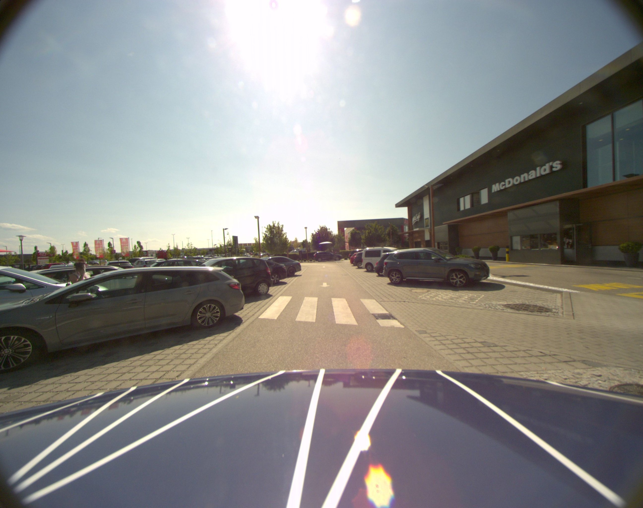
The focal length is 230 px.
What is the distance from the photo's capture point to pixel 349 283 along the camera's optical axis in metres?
12.6

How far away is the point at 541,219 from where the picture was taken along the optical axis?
14.1 meters

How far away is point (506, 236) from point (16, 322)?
978 inches

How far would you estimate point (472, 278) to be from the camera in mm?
8449

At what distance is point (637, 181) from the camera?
30.9 ft

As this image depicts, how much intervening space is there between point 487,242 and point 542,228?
643 centimetres

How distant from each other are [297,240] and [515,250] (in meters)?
62.0

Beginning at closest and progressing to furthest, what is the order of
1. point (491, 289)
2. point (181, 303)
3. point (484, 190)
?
point (181, 303), point (491, 289), point (484, 190)

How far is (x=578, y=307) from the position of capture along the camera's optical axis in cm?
554

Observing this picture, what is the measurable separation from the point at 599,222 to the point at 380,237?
31.0 metres

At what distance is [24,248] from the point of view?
22641mm

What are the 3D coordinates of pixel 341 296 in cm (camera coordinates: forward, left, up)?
(928, -76, -162)

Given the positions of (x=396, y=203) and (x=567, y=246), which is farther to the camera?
(x=396, y=203)

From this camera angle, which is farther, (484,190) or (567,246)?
(484,190)

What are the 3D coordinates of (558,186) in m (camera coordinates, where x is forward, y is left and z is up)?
(14.09, -14.71, 4.39)

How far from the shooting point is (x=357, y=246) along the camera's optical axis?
244 ft

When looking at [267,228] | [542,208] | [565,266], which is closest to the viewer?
[565,266]

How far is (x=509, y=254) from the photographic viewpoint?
1687 cm

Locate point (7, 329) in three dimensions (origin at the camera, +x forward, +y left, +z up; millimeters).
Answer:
(3277, 4574, -1058)

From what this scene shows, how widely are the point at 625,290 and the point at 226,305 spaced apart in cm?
1237

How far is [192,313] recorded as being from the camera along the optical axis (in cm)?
481

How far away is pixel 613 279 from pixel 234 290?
573 inches

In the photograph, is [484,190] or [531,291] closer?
[531,291]
